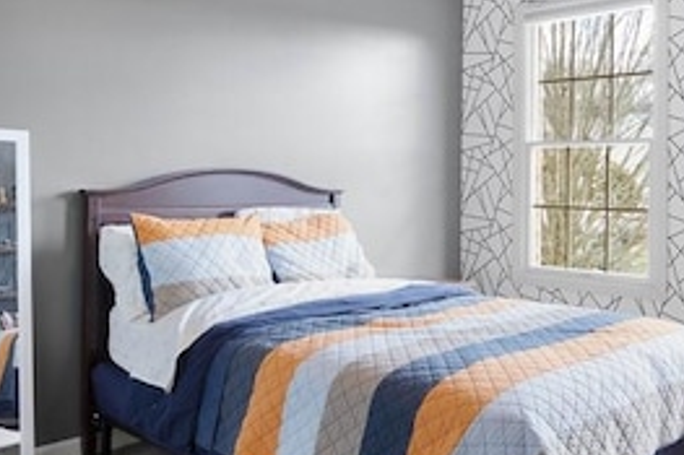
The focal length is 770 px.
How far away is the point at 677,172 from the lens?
4.07m

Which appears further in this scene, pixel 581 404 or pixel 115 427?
pixel 115 427

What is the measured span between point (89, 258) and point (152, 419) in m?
0.76

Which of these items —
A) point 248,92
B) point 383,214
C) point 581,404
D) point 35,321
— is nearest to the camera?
point 581,404

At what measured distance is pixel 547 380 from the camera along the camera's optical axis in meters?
2.12

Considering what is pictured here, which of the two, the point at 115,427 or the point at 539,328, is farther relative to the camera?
the point at 115,427

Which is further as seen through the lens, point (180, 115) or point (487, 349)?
point (180, 115)

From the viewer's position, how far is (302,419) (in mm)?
2304

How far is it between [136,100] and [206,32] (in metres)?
0.52

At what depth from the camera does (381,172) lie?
4.60 meters

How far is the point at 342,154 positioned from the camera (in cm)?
437

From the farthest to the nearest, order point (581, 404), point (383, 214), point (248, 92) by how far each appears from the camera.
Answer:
point (383, 214), point (248, 92), point (581, 404)

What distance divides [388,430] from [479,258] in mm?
3094

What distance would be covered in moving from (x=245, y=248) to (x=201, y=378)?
74 cm

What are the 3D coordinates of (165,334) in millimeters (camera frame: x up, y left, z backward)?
(-381, 642, -2885)

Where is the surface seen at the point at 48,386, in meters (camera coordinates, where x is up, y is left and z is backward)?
(-0.64, 1.20, -3.28)

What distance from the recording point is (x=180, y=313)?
2916mm

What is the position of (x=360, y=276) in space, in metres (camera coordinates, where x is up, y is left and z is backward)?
(-0.22, -0.09, -3.65)

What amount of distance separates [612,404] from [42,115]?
2406mm

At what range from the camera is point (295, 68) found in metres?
4.10

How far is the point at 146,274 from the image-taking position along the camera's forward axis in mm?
3079

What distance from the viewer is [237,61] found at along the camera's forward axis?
383cm

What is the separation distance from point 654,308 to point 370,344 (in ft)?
7.97
